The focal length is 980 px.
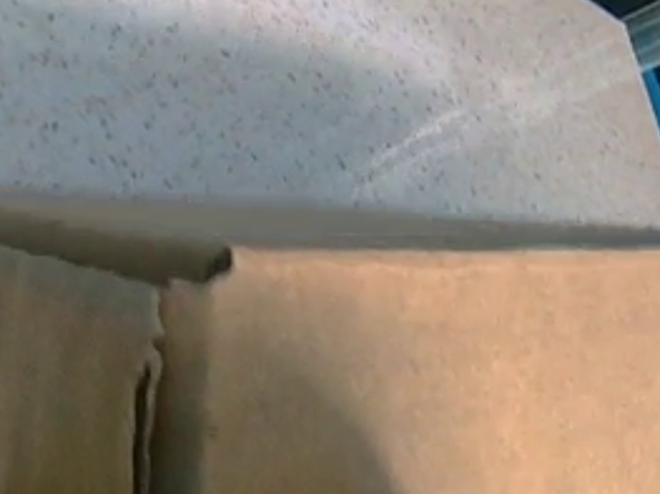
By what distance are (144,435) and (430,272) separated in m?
0.039

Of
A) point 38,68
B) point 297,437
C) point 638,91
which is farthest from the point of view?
point 638,91

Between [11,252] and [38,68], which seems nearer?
[11,252]

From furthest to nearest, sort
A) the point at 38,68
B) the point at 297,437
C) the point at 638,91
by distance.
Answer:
the point at 638,91 → the point at 38,68 → the point at 297,437

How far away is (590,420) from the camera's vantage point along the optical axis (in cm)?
14.1

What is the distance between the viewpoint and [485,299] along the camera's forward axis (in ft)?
0.382

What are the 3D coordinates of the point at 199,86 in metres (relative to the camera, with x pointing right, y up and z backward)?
(-0.049, 0.060, -0.359)

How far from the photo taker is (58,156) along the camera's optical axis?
0.960 ft

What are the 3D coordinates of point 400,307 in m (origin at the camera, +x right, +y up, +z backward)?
(0.007, -0.006, -0.103)

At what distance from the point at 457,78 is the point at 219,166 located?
221mm

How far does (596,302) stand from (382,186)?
0.977 ft

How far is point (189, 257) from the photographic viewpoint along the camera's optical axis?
0.273 ft

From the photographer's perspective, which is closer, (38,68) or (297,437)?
(297,437)

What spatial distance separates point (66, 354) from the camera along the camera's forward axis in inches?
3.34

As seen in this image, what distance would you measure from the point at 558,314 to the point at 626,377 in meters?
0.025

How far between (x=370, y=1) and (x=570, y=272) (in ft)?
1.226

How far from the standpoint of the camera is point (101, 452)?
82 mm

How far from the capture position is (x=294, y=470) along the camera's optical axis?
3.53 inches

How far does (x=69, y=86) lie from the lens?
306mm

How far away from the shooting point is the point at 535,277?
12.7 cm

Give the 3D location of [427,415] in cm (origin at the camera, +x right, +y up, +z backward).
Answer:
(1.0, -1.8, -10.7)

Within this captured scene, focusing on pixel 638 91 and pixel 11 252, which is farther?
pixel 638 91
